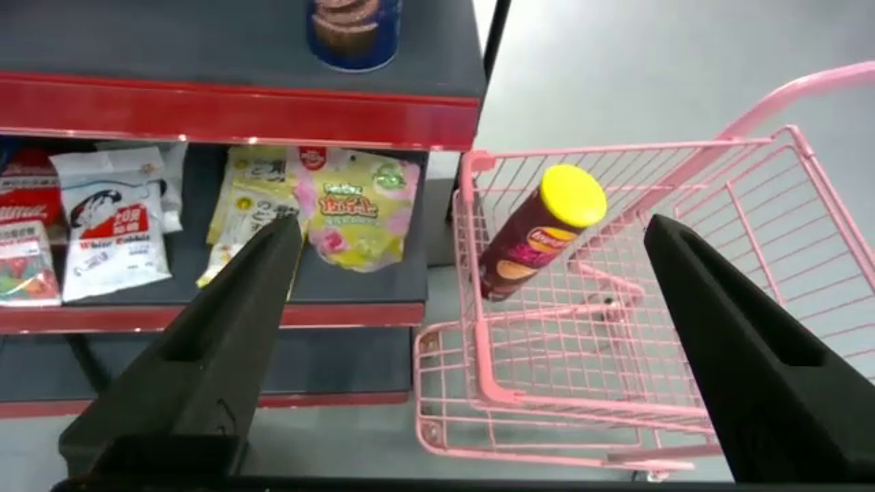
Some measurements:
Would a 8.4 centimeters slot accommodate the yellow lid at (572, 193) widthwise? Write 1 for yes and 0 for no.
1
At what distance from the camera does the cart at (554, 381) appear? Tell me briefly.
Relative to the camera, the cart at (554, 381) sits at a depth of 113.3 centimeters.
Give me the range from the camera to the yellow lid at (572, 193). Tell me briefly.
The range from the camera to the yellow lid at (572, 193) is 43.1 centimeters.
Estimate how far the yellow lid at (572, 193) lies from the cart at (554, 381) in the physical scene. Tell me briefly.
The 3D distance between the cart at (554, 381) and the yellow lid at (572, 193) comes to 82.3 centimeters.
